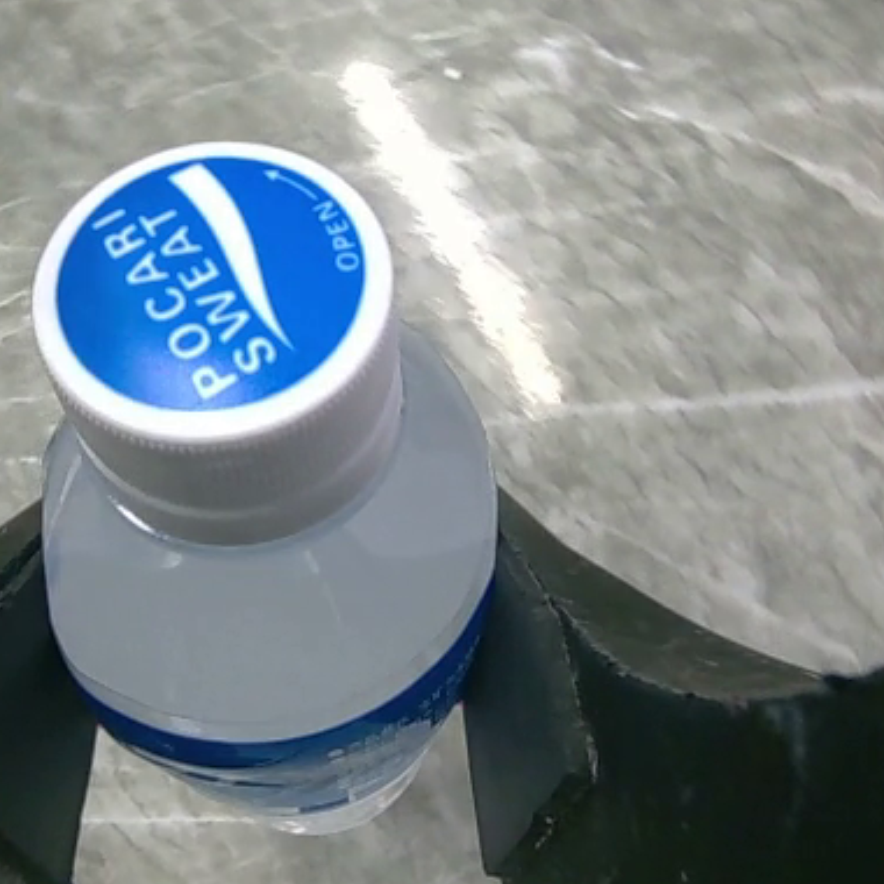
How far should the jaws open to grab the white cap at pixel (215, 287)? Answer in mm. Roughly 27 millimeters
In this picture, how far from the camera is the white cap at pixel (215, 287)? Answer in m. Roughly 0.072 meters
